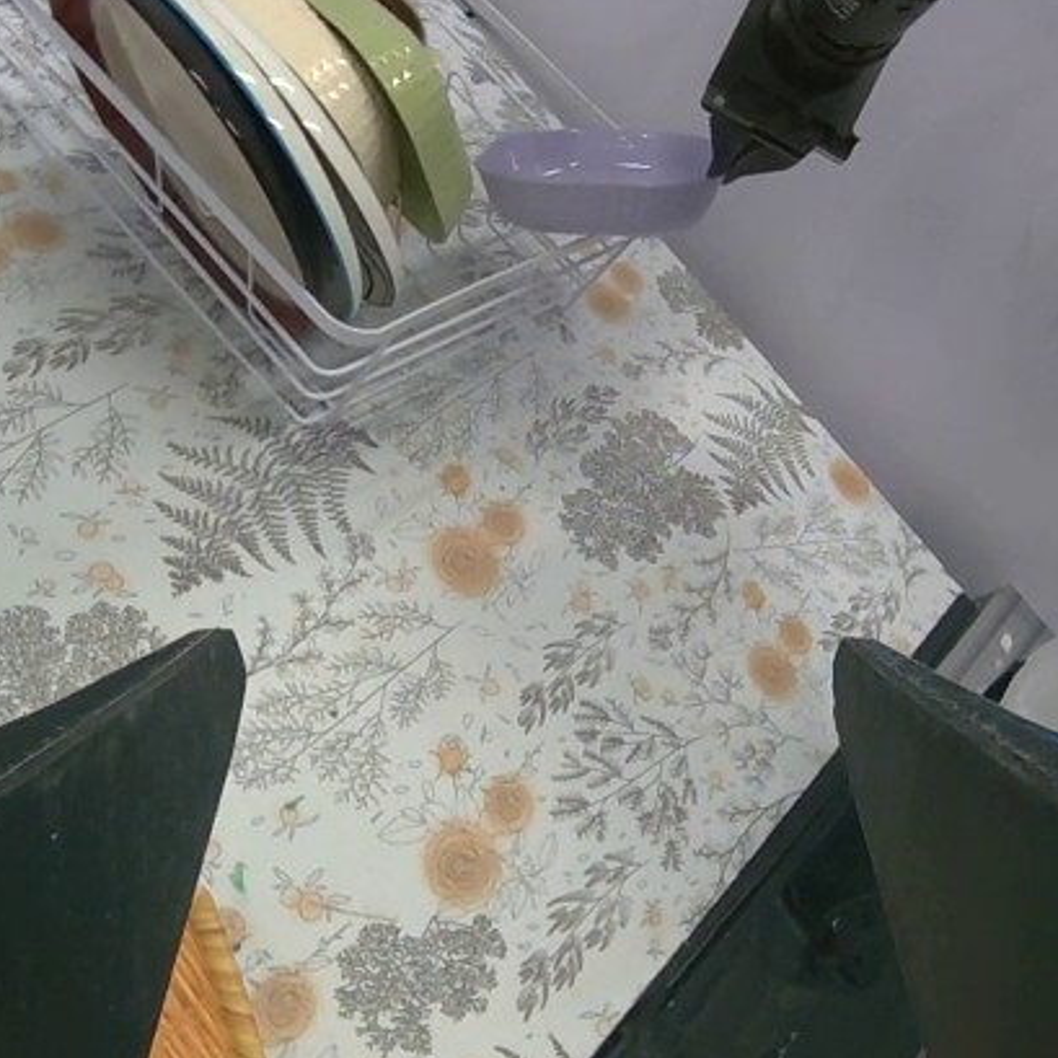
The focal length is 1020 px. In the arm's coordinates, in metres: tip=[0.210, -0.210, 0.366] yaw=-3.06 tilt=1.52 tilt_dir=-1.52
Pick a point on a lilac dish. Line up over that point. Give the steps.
Lilac dish: at (583, 182)
Where the gripper would land: (119, 1039)
Gap right in the image ~ 0.112 m
Gap up in the image ~ 0.400 m
Image right, in the arm's axes = (cos(yaw), sin(yaw)) = (cos(-3.06), sin(-3.06)) = (-0.997, -0.082)
Image up, in the arm's axes = (-sin(yaw), cos(yaw)) = (0.082, -0.997)
Move = gap right * image right + gap up * image up = 0.112 * (-0.997, -0.082) + 0.400 * (0.082, -0.997) = (-0.079, -0.408) m
Goal = tip + move = (0.210, -0.210) + (-0.079, -0.408) = (0.131, -0.618) m
Distance to move = sqrt((-0.079)**2 + (-0.408)**2) = 0.416 m
Already lined up (within 0.02 m)? 0.416 >= 0.02, so no
